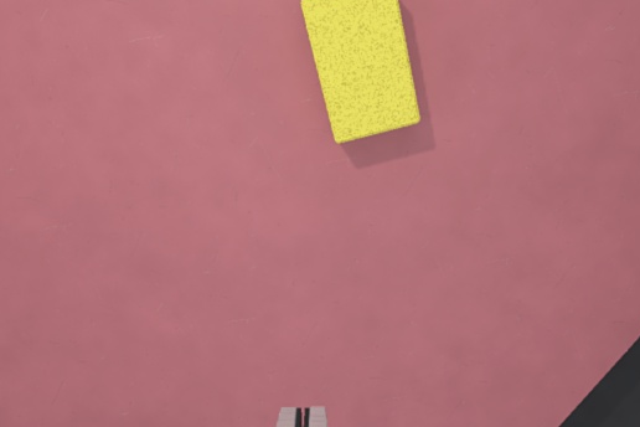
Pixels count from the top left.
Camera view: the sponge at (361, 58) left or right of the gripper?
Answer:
right
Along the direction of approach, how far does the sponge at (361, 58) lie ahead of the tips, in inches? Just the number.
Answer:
9.4
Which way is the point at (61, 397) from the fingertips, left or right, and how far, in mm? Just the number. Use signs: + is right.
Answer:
-236
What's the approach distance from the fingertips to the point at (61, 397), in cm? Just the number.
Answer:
25.0
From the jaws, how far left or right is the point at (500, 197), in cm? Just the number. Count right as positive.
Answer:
+15.0
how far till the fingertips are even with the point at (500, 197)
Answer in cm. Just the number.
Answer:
27.4
